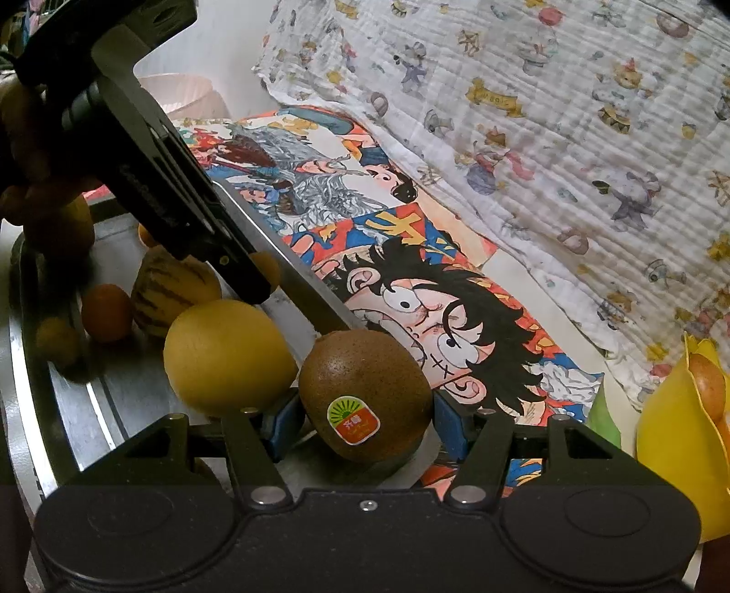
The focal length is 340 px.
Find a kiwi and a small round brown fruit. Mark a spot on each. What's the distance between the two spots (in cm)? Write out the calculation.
Kiwi: pixel (366, 396), depth ≈ 12.3 cm
Small round brown fruit: pixel (105, 305), depth ≈ 14.2 cm
Gap in the image plane ≈ 14.4 cm
Depth gap = 14.2 − 12.3 = 1.9 cm
Straight-line distance = √(gap in the image plane² + depth gap²) = √(14.4² + 1.9²) = 14.5 cm
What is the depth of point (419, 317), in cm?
25.0
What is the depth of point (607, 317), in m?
0.31
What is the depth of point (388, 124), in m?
0.41
